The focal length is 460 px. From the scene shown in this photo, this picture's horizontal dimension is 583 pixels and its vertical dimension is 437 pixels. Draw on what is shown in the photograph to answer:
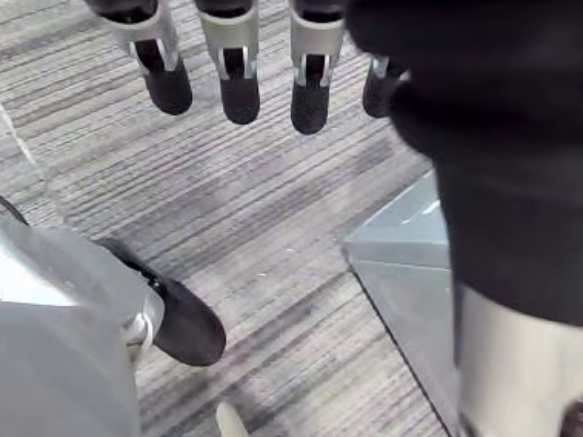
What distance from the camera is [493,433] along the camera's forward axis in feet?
0.32

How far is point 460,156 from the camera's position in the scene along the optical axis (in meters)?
0.06

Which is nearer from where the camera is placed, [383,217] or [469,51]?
[469,51]

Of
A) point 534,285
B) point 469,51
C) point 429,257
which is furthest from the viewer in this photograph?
point 429,257

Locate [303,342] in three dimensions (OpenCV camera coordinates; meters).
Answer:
(0.015, 0.158, 0.606)

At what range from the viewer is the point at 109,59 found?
543 mm

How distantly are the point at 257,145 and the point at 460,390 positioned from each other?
516 millimetres

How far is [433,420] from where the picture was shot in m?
0.66

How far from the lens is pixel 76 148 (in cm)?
52.8

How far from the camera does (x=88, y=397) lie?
164 millimetres

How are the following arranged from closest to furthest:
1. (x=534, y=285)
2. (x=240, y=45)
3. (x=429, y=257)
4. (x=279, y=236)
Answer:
1. (x=534, y=285)
2. (x=240, y=45)
3. (x=429, y=257)
4. (x=279, y=236)

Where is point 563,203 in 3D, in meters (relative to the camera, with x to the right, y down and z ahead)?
(0.037, -0.002, 0.063)

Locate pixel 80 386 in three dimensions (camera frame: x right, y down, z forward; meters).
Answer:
(-0.073, 0.058, 0.166)

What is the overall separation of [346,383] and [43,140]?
1.559 ft

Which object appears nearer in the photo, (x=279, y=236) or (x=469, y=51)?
(x=469, y=51)

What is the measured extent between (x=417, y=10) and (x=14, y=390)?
144 millimetres

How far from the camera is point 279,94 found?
60.8 centimetres

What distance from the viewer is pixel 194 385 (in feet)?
1.84

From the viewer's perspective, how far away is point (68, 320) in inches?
8.05

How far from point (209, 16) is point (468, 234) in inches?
3.24

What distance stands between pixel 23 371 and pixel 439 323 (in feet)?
1.36

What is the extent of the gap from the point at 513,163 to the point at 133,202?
0.53 m

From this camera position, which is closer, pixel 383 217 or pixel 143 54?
pixel 143 54
